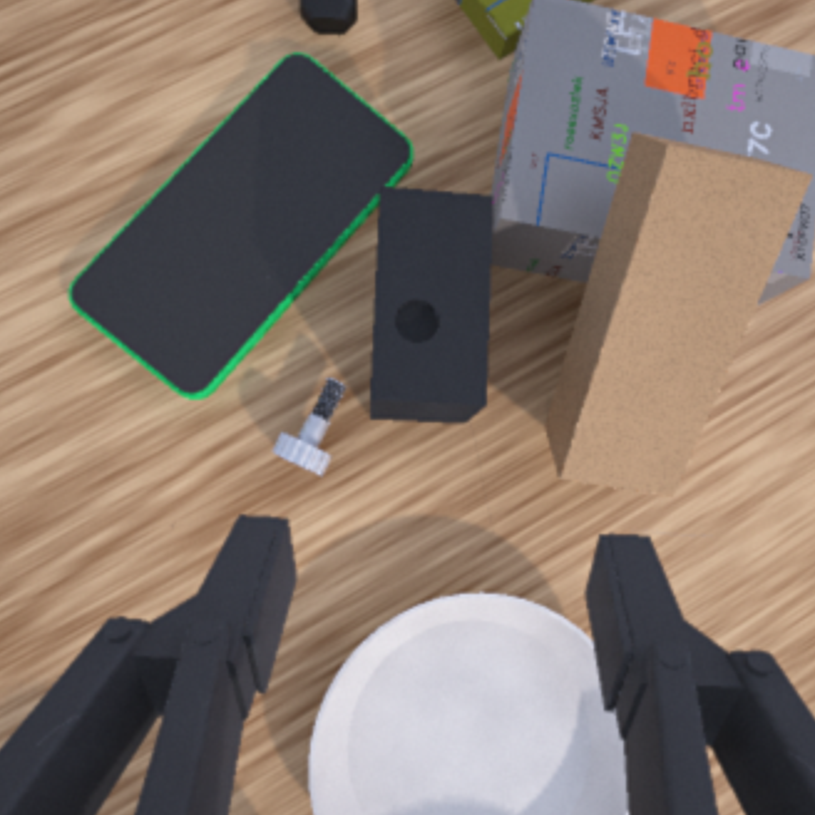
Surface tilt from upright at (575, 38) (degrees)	90
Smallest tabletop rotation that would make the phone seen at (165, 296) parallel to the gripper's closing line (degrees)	54
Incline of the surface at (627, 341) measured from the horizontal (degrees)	35
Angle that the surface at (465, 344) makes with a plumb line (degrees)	90
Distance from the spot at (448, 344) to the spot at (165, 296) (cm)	13
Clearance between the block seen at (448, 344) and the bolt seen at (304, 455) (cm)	1
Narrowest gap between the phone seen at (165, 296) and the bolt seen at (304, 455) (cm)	4
